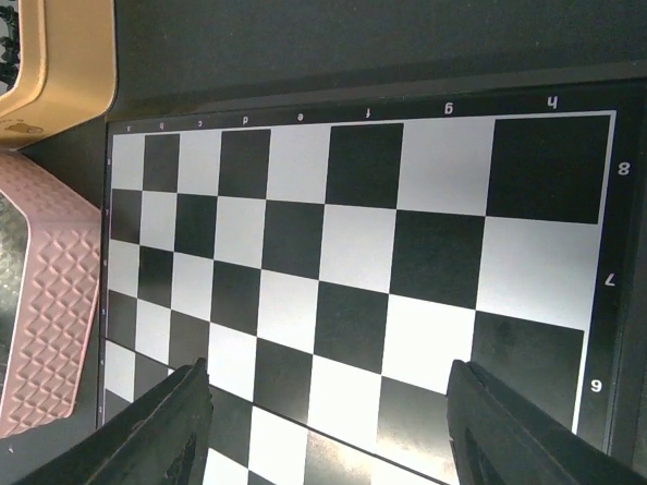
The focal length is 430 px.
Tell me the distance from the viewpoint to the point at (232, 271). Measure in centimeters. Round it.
Around 20cm.
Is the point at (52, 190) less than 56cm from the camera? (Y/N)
Y.
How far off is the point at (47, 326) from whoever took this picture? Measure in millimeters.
The camera is 272mm from the point at (47, 326).
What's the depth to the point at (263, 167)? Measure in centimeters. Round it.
Roughly 19cm from the viewpoint.
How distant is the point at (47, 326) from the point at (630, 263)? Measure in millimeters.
About 310mm apart.
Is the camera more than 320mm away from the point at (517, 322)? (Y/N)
N.
